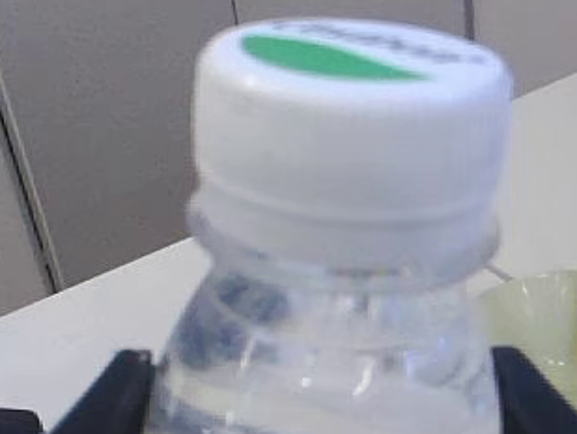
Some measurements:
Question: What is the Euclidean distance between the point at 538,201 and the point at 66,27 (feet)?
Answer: 2.5 feet

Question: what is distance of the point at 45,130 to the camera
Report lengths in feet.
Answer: 4.4 feet

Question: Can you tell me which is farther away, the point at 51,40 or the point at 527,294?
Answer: the point at 51,40

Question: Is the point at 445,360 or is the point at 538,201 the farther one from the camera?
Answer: the point at 538,201

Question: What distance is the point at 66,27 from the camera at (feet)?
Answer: 4.3 feet

